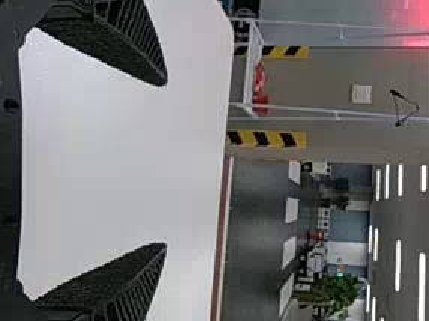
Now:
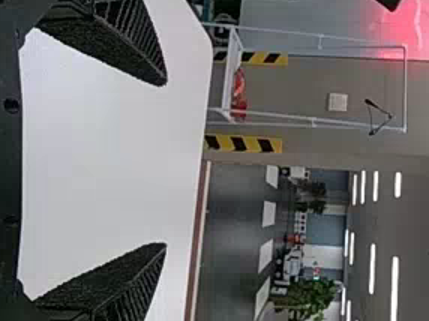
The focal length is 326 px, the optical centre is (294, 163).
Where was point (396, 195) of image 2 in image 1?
[422, 190]
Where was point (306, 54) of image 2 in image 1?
[328, 46]
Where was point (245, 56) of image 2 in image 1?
[265, 50]
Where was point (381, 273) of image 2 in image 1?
[407, 270]
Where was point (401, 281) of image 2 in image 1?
[428, 278]
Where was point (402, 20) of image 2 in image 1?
[428, 5]
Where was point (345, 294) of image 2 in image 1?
[370, 291]
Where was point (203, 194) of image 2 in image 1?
[226, 190]
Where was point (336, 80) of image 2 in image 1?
[360, 71]
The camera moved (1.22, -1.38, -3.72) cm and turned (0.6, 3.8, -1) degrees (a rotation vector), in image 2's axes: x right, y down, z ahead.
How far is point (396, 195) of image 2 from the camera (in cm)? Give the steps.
In image 1: (422, 190)
Lens distortion: small
With the camera's turn undone = (422, 190) rotated by (-0.6, -3.8, 1) degrees = (397, 195)
Disparity in x = 397 - 396 = 1 px, too small to triangulate
Depth by eye ≈ 653.2 cm
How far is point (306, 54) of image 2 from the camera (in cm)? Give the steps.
In image 1: (328, 46)
Lens distortion: small
With the camera's turn undone = (328, 46) rotated by (-0.6, -3.8, 1) degrees = (308, 51)
Disparity in y = 51 - 54 = -3 px, too small to triangulate
Depth by eye ≈ 234.3 cm
